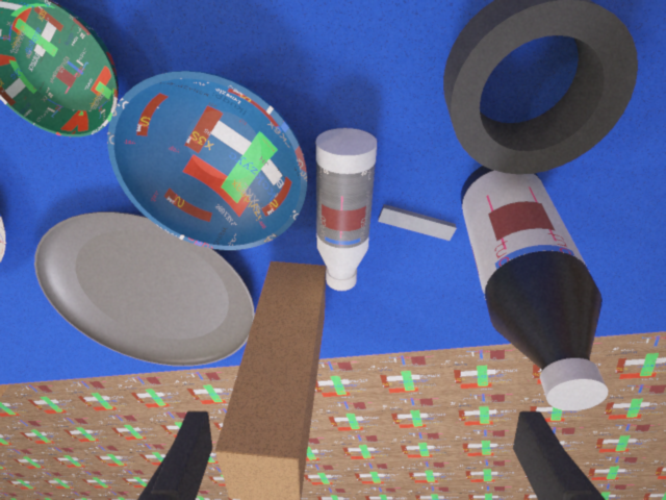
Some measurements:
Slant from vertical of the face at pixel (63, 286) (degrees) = 70
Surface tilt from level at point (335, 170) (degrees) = 16
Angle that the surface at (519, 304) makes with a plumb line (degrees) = 27
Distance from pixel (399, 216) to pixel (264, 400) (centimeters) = 19.8
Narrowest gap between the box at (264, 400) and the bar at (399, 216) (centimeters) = 8.2
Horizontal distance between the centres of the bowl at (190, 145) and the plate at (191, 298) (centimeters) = 21.7
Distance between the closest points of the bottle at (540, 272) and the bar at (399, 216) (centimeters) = 1.4
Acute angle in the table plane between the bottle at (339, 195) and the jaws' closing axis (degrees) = 89
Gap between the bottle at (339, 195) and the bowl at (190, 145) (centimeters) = 1.0
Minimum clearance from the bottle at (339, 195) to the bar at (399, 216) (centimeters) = 1.2
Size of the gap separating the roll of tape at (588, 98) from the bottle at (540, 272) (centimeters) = 1.3
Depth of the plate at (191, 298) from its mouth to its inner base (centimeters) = 1.7
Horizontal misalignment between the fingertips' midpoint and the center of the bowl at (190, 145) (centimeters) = 13.2
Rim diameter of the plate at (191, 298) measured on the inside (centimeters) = 23.9
